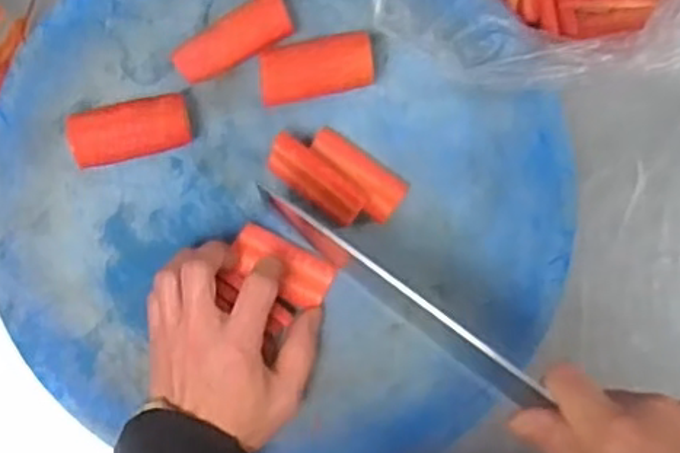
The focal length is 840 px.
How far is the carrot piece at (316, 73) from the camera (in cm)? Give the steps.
Edge pixels: (259, 81), (375, 55)
Physical span ≈ 8.1 cm
Span in the image = √((375 - 259)² + (81 - 55)²) = 119 px
Distance from the camera = focal length × physical span / span in the image = 840 × 8.1 / 119 = 57.2 cm
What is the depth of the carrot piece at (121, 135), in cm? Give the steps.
Edge pixels: (67, 145), (190, 117)
Physical span ≈ 8.7 cm
Span in the image = √((190 - 67)² + (145 - 117)²) = 126 px
Distance from the camera = focal length × physical span / span in the image = 840 × 8.7 / 126 = 58.0 cm
